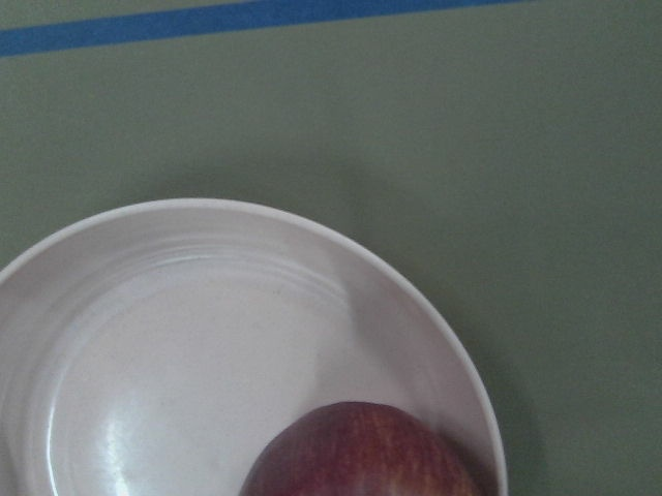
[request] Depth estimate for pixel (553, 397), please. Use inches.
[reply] 7.1 inches
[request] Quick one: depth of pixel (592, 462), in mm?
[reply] 180 millimeters
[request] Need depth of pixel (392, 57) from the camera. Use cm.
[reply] 17.4 centimeters
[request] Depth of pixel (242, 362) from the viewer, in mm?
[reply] 178 millimeters
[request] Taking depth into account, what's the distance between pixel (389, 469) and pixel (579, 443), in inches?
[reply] 3.6 inches
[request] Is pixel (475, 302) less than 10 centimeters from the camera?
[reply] No
